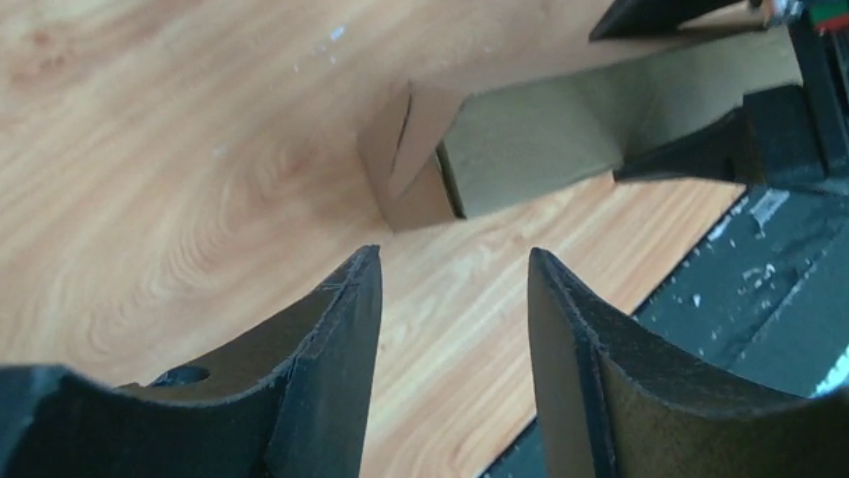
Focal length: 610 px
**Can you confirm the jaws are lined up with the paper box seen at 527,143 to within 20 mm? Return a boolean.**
False

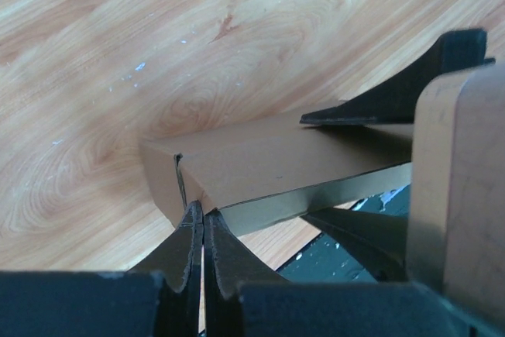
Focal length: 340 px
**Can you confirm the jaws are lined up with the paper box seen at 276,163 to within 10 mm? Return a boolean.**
False

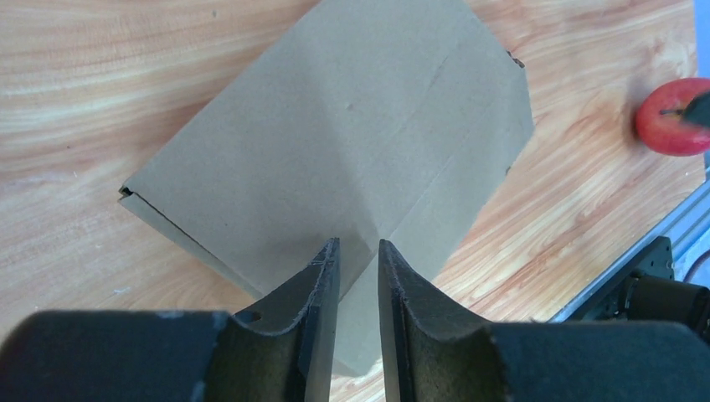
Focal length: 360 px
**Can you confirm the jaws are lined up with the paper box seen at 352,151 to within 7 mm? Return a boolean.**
False

